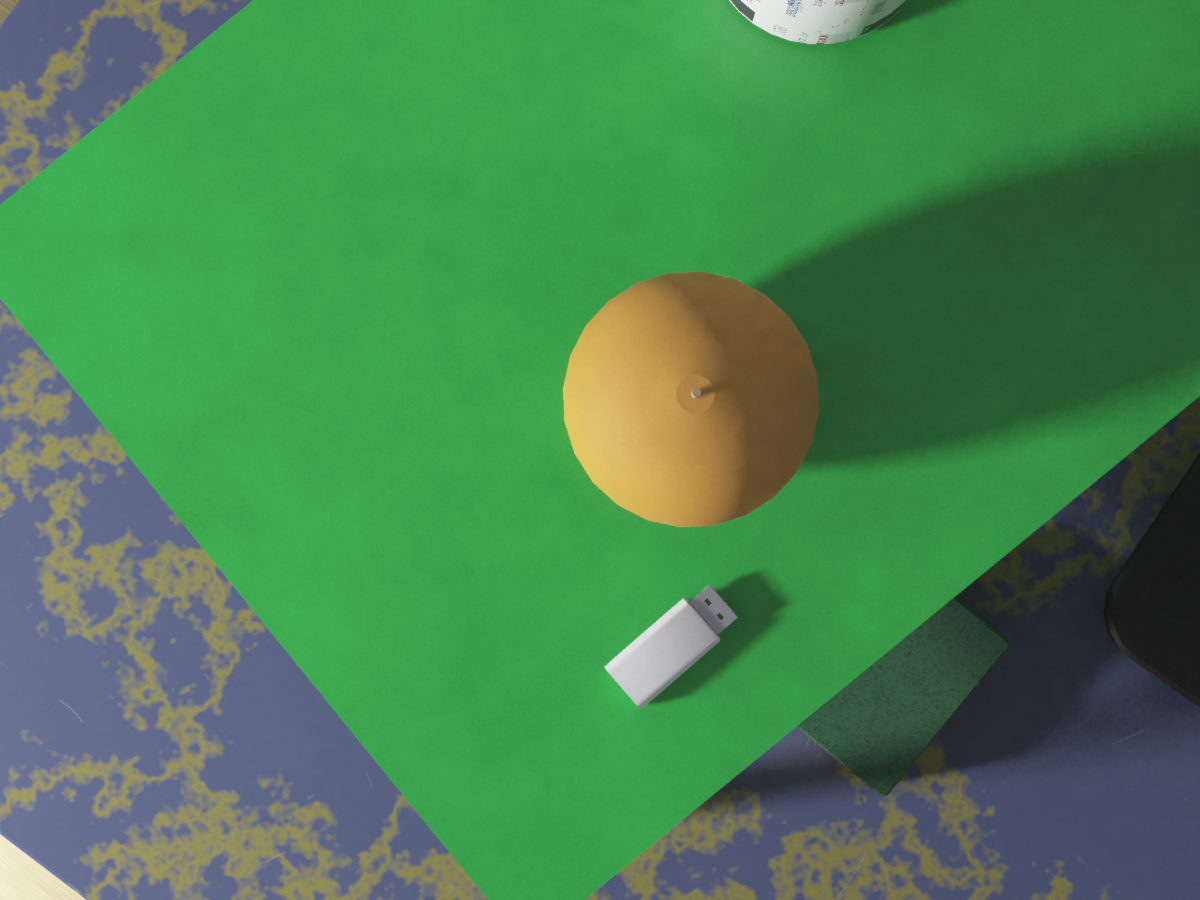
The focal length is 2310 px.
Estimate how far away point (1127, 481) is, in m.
1.059
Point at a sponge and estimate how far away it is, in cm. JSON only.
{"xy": [906, 696], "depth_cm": 102.0}
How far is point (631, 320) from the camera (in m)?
0.697
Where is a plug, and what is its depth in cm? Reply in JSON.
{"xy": [671, 646], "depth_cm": 74.9}
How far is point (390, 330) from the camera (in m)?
0.760
